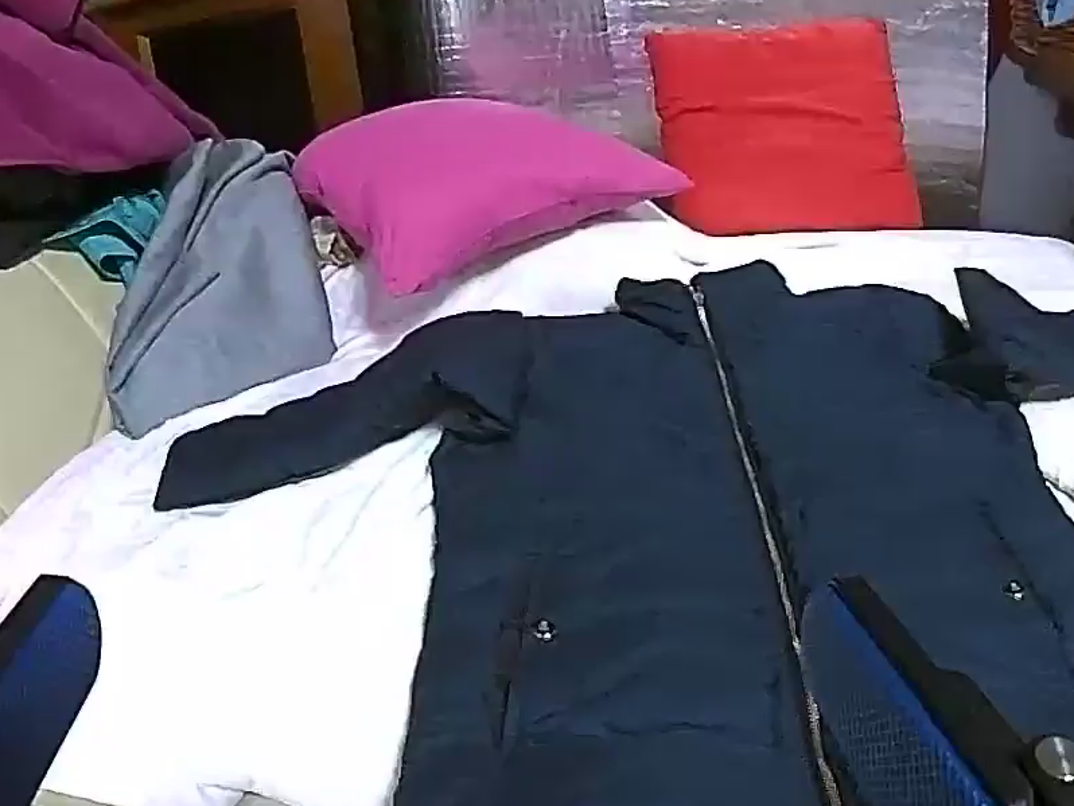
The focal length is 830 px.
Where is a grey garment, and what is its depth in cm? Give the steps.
Location: (225, 299)
Edge pixels: (122, 300), (314, 252)
Span in pixels = √((314 - 122)² + (300 - 252)²) = 198 px
Actual span ≈ 24.9 cm
Distance from the camera = focal length · actual span / span in pixels = 830 · 24.9 / 198 = 104.4 cm
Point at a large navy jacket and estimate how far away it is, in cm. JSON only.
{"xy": [650, 475], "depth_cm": 59.8}
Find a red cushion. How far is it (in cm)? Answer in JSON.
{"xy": [785, 123], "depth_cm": 120.9}
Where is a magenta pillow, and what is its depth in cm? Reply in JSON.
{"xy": [442, 183], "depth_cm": 94.4}
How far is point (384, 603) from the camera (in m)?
0.55
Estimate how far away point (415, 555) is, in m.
0.58
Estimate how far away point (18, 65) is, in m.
0.79
